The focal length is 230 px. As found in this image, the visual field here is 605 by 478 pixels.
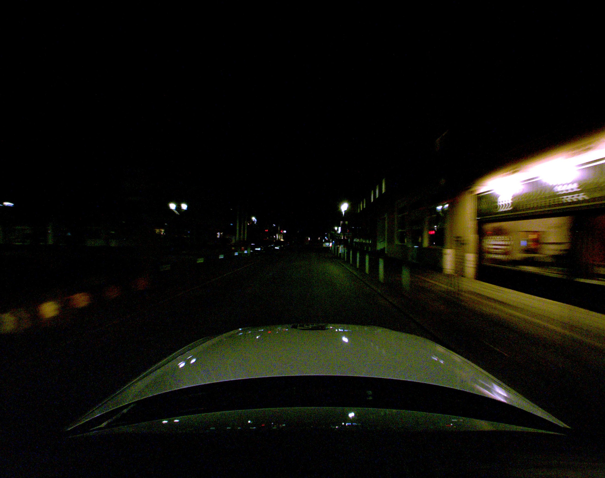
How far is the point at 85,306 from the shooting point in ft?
15.5

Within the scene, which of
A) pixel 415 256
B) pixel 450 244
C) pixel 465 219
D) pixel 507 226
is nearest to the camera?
pixel 507 226

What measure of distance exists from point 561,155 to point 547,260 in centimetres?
253

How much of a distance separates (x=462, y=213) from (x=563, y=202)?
163 inches

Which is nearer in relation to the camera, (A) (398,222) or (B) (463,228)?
(B) (463,228)

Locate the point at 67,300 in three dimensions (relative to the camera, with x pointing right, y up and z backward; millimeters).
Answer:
(-5149, -1340, -4872)

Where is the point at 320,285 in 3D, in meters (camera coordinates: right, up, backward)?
(0.47, -1.57, -7.55)

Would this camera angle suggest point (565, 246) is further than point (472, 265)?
No

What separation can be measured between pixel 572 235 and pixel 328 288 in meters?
5.86

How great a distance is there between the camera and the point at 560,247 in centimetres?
542

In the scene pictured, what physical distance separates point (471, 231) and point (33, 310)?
12.2m

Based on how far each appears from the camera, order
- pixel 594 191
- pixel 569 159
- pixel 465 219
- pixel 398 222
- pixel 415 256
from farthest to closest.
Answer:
1. pixel 398 222
2. pixel 415 256
3. pixel 465 219
4. pixel 569 159
5. pixel 594 191

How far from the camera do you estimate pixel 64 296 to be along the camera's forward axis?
4832 mm

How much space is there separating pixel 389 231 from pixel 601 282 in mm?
14888

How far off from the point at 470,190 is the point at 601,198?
4287mm

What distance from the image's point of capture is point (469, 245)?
336 inches

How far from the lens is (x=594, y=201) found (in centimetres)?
448

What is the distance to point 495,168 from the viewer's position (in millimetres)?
7401

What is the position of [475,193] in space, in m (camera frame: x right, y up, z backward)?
(6.23, 1.61, -8.36)

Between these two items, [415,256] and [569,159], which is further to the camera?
[415,256]

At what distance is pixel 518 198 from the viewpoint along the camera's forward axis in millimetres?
6186

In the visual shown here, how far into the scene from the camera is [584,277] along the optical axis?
4982mm

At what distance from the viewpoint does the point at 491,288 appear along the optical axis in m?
6.80
